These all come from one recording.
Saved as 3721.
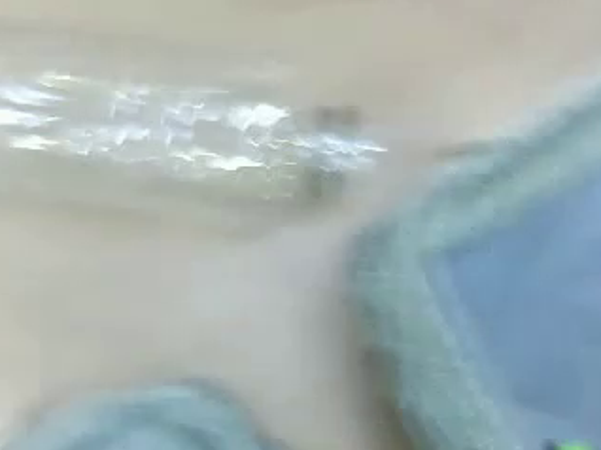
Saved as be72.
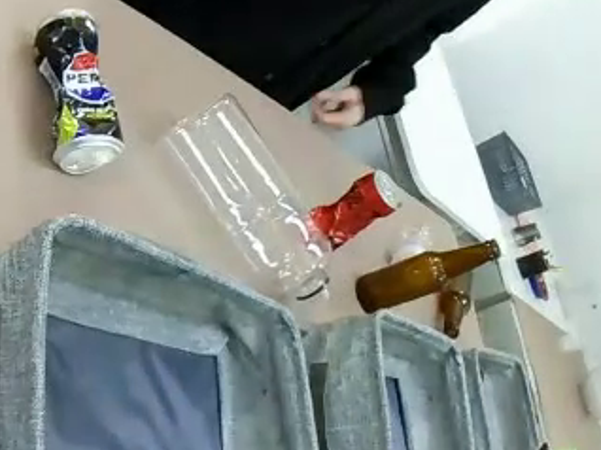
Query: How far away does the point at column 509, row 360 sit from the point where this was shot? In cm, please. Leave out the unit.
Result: 111.8
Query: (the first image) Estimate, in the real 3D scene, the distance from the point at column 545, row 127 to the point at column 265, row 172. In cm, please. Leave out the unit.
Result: 14.5
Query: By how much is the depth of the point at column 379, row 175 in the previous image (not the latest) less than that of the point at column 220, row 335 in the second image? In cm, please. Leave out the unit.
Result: 23.5
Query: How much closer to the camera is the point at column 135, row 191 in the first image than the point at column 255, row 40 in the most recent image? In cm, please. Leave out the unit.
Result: 57.6
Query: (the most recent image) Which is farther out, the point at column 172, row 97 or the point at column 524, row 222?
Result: point at column 524, row 222
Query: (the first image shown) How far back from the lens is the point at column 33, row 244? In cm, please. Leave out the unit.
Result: 33.9
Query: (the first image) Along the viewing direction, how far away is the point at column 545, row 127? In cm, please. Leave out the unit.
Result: 27.2
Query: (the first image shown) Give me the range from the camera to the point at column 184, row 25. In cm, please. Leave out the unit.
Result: 37.2
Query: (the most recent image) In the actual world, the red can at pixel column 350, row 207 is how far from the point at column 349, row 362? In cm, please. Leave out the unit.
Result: 21.3
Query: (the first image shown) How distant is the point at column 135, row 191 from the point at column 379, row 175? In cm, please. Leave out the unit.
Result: 12.7
